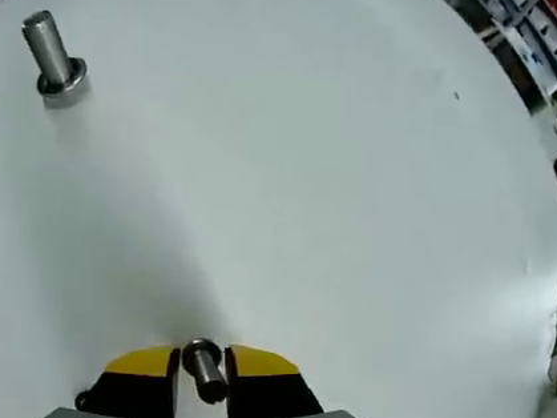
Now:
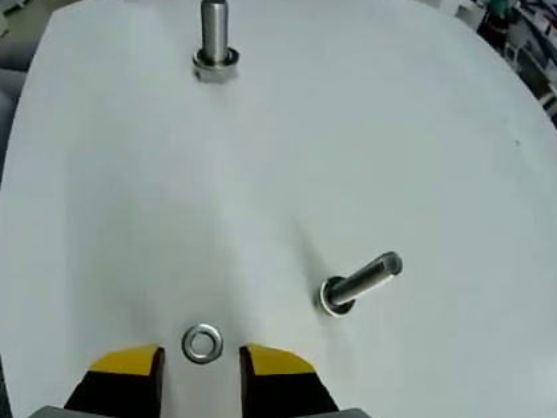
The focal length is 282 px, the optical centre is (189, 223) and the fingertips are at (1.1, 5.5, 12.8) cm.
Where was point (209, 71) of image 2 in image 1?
[55, 96]
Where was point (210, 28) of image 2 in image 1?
[42, 49]
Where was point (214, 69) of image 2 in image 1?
[61, 93]
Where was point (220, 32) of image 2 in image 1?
[54, 50]
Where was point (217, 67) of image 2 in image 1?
[64, 89]
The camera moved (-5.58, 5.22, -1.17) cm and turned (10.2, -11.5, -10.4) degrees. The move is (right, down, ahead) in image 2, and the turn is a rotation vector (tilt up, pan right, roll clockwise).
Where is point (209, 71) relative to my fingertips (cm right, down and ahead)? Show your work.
In image 1: (55, 96)
Lens distortion: significant, but it mostly cancels in the depth
Corrected for the turn = (55, 96) rotated by (-10.2, 11.5, 10.4) degrees = (142, 144)
Disparity in y = 144 - 71 = 73 px
Pixels from centre = 144 - 223 = -79 px
Depth = (focal length × move down - pixels from centre × move ahead) / disparity = (282 × 5.22 - (-79) × (-1.17)) / 73 = (1472.04 - 92.43) / 73 = 1379.61 / 73 = 18.9 cm
Right of the camera ≈ 1.4 cm
Down from the camera ≈ -11.4 cm
Offset = (right, down, depth) - fingertips = (1.4, -11.4, 18.9) - (1.1, 5.5, 12.8) = (0.3, -16.9, 6.1) cm
Would the fingertips close on that exact spot? no
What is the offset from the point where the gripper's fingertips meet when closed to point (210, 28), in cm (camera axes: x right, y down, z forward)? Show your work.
In image 1: (42, 49)
Lens distortion: significant, but it mostly cancels in the depth
Corrected for the turn = (42, 49) rotated by (-10.2, 11.5, 10.4) degrees = (141, 106)
Disparity in y = 106 - 28 = 78 px
Pixels from centre = 106 - 223 = -117 px
Depth = (focal length × move down - pixels from centre × move ahead) / disparity = (282 × 5.22 - (-117) × (-1.17)) / 78 = (1472.04 - 136.89) / 78 = 1335.15 / 78 = 17.1 cm
Right of the camera ≈ 1.5 cm
Down from the camera ≈ -14.4 cm
Offset = (right, down, depth) - fingertips = (1.5, -14.4, 17.1) - (1.1, 5.5, 12.8) = (0.4, -19.9, 4.3) cm
Would the fingertips close on that exact spot? no
